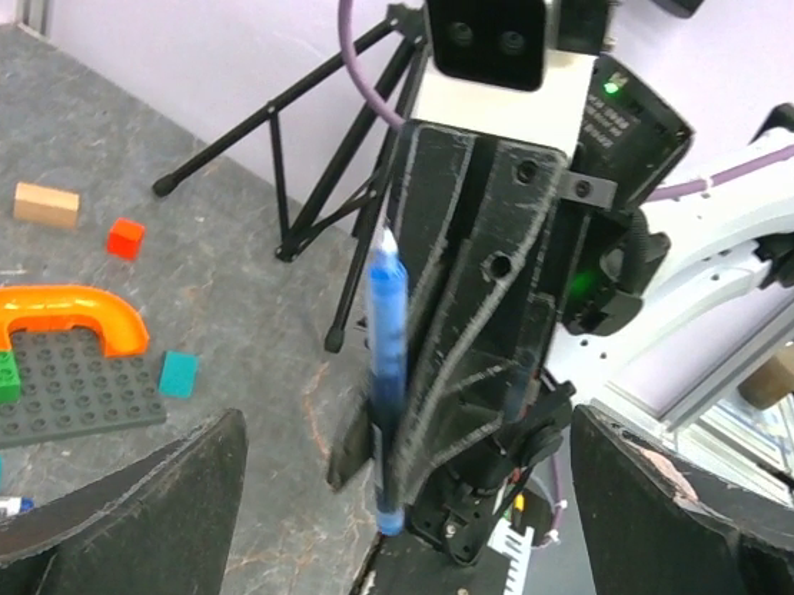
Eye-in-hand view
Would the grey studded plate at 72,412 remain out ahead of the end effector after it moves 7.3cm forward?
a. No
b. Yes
b. Yes
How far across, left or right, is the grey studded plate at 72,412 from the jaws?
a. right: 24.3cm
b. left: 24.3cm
b. left: 24.3cm
